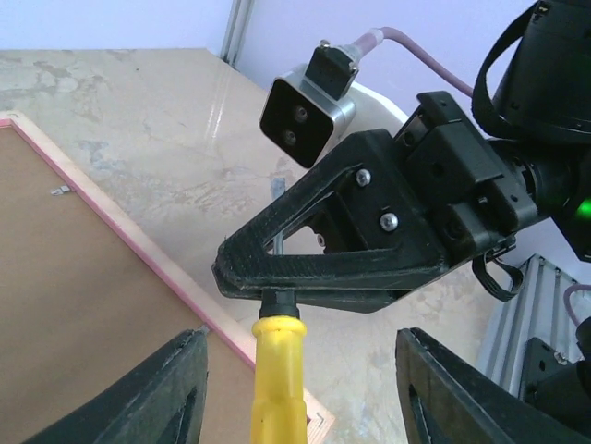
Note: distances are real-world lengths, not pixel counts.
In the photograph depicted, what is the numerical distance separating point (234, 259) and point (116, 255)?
22.3 cm

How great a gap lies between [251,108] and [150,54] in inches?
8.29

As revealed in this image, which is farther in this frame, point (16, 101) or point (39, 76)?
point (39, 76)

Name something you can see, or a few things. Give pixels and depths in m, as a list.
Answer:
- yellow-handled screwdriver (277, 370): 0.114 m

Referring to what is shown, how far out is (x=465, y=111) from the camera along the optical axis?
0.579 meters

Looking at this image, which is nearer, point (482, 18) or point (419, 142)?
point (419, 142)

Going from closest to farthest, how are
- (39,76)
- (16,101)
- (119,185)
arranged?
(119,185) < (16,101) < (39,76)

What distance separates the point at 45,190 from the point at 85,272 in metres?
0.103

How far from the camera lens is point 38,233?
11.58 inches

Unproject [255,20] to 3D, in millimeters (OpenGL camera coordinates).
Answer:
(-86, 419, -743)

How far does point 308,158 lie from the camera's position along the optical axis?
20.6cm

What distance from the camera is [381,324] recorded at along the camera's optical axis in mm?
376

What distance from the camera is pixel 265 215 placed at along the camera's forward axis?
13.7cm

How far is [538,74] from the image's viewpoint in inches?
6.34

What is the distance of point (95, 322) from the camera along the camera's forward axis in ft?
0.855

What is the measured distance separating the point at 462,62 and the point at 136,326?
58.4 cm

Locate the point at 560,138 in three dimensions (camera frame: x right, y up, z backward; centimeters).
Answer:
(12.5, 4.0, -16.9)

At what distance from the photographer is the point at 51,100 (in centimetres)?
44.1
